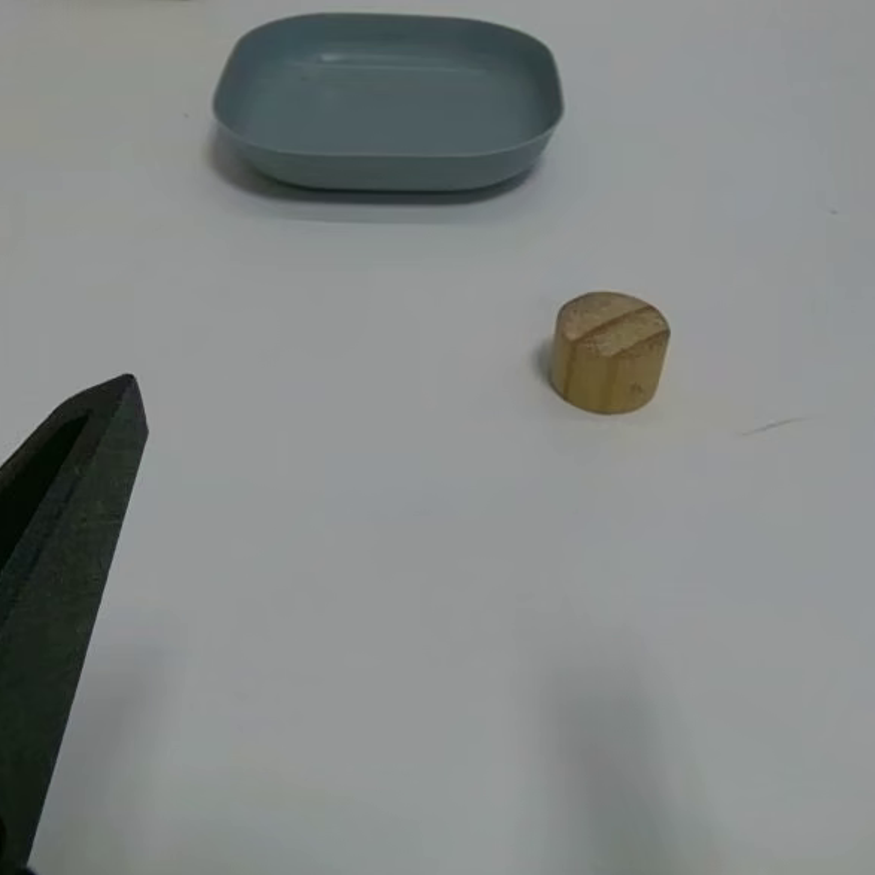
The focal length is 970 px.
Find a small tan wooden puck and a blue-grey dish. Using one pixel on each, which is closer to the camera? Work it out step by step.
Small tan wooden puck: at (608, 331), depth: about 26.9 cm
Blue-grey dish: at (370, 100), depth: about 41.5 cm
Comparison: 26.9 < 41.5
Closer: small tan wooden puck
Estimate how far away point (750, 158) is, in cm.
39.2
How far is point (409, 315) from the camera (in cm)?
30.9
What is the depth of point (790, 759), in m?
0.201
